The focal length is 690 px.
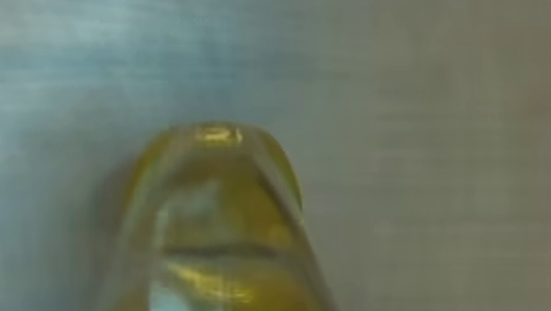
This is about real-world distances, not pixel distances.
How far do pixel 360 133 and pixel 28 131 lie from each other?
119 millimetres

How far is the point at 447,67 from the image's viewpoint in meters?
0.27

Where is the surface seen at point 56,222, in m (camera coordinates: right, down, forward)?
(-0.076, 0.023, 0.234)

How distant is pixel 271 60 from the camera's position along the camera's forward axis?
0.25 metres

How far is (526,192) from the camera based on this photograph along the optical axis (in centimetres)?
27.8

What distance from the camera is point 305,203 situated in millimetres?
255

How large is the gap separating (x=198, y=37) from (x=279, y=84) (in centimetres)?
3.3

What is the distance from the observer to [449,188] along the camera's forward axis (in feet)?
0.88

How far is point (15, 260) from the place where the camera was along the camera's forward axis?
0.23 metres

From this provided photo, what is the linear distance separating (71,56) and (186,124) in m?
0.05

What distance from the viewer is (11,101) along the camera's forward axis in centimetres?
22.9

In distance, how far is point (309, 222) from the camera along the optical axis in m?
0.26

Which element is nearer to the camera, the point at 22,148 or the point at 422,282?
the point at 22,148

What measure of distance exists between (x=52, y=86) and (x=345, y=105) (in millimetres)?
105

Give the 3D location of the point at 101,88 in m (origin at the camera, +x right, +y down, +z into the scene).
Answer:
(-0.061, -0.023, 0.236)

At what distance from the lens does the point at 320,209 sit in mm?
257

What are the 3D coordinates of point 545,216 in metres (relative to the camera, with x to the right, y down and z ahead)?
(0.107, 0.024, 0.280)

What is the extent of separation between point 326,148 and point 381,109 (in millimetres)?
26
